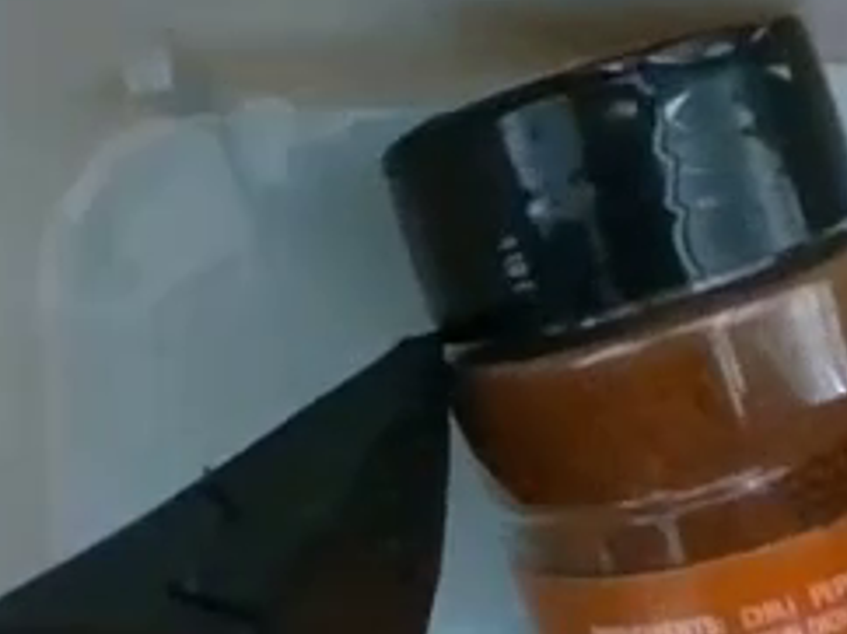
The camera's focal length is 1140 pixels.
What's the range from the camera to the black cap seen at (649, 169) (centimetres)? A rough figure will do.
9cm

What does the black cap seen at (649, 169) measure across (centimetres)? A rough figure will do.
2cm

